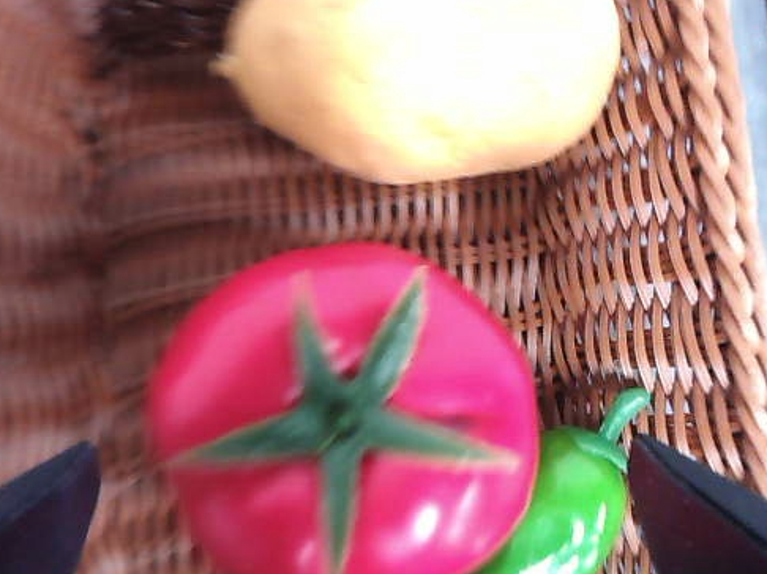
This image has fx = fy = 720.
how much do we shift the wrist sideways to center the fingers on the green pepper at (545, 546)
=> right: 4.3 cm
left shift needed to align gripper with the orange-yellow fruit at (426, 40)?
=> no
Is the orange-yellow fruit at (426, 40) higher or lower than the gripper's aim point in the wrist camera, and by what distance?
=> up: 6.7 cm
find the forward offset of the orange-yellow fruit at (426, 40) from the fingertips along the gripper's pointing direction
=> ~5.5 cm
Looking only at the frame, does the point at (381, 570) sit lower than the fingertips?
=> yes
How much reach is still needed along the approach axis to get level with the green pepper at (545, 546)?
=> ~3.8 cm
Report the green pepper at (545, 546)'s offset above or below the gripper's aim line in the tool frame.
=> down: 5.1 cm
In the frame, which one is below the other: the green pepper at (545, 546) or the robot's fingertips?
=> the green pepper at (545, 546)
